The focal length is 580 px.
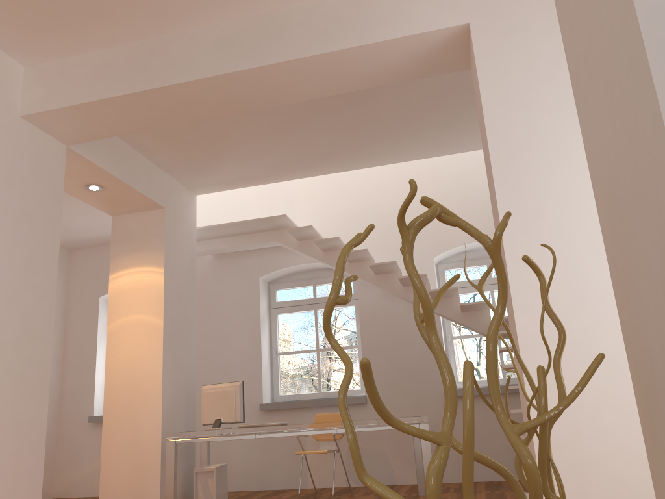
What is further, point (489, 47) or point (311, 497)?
point (311, 497)

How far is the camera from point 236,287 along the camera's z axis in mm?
7688

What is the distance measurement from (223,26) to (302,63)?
64 cm

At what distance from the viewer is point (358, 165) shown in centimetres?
625

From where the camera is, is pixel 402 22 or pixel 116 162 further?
pixel 116 162

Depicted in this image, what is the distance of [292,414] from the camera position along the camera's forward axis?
23.2 feet

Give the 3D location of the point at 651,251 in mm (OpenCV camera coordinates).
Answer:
(386, 2, 698)

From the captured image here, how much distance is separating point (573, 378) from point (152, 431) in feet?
13.2

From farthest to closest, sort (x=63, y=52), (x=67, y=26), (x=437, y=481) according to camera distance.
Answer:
(x=63, y=52)
(x=67, y=26)
(x=437, y=481)

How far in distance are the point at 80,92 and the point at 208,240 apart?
3.34 meters

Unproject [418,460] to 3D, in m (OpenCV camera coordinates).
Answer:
(0.85, 2.09, 5.69)

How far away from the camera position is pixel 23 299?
393 centimetres

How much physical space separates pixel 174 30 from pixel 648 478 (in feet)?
12.5

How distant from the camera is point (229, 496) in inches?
257

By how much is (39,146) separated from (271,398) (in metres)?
4.45

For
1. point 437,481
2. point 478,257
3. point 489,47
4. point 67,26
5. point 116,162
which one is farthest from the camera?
point 478,257

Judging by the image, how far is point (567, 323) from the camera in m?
2.87

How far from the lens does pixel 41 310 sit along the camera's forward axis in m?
4.07

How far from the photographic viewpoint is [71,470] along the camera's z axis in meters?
7.58

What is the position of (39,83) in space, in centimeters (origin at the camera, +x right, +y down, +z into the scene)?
(-211, -119, 414)

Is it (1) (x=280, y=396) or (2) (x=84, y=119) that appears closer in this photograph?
(2) (x=84, y=119)

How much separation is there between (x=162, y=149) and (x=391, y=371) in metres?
3.65

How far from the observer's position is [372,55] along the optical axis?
12.1ft
